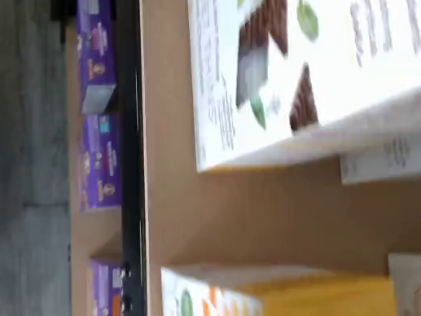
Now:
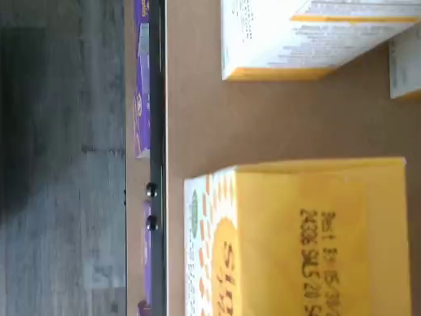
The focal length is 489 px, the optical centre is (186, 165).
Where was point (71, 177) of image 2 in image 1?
[11, 234]
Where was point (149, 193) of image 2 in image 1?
[123, 273]
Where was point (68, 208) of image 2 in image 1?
[8, 267]
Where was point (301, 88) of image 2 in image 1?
[266, 177]
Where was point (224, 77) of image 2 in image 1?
[199, 171]
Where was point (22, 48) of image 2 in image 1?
out of view
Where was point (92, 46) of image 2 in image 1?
[33, 100]
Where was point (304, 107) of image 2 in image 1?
[269, 194]
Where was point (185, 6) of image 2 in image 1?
[163, 108]
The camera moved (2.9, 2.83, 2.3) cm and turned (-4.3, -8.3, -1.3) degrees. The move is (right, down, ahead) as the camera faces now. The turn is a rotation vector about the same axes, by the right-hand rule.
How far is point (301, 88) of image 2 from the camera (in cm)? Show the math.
Same point in image 1: (266, 177)
Lens distortion: small
Without the rotation = (266, 177) rotated by (4.3, 8.3, 1.3) degrees = (341, 143)
Parallax in y = 143 - 88 = 55 px
Pixels from centre = 143 - 165 = -22 px
Depth = (focal length * move down - pixels from centre * move ahead) / parallax = (489 * 2.83 - (-22) * 2.3) / 55 = (1383.87 - (-50.6)) / 55 = 1434.47 / 55 = 26.1 cm
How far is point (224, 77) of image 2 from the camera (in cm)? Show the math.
Same point in image 1: (199, 171)
Lens distortion: small
Without the rotation = (199, 171) rotated by (4.3, 8.3, 1.3) degrees = (271, 135)
Parallax in y = 135 - 77 = 58 px
Pixels from centre = 135 - 165 = -30 px
Depth = (focal length * move down - pixels from centre * move ahead) / parallax = (489 * 2.83 - (-30) * 2.3) / 58 = (1383.87 - (-69)) / 58 = 1452.87 / 58 = 25.0 cm
